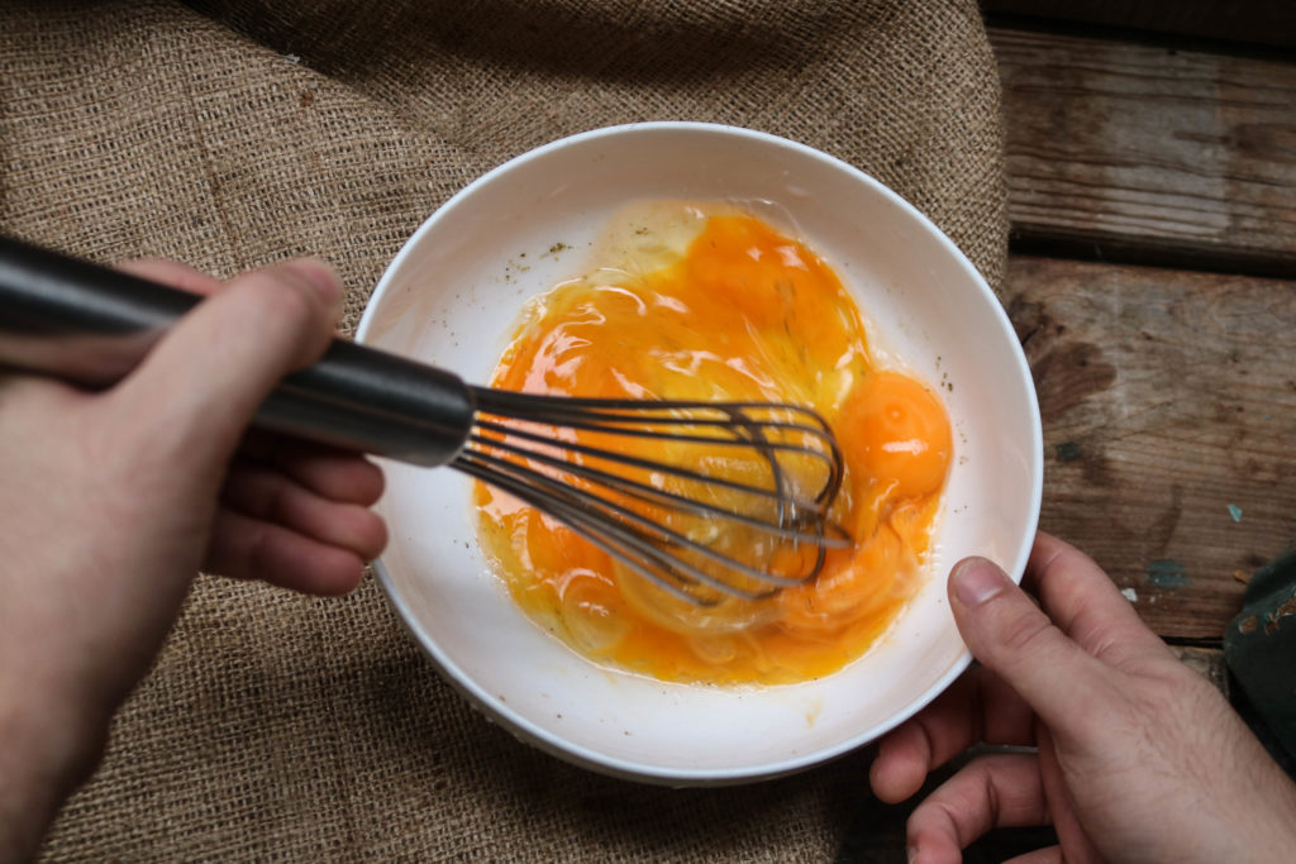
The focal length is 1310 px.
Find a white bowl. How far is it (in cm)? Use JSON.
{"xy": [908, 325], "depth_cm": 42.9}
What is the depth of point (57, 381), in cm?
29.0
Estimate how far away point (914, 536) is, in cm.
41.1
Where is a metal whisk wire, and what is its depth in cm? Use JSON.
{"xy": [613, 496], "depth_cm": 39.3}
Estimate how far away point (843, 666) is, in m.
0.40
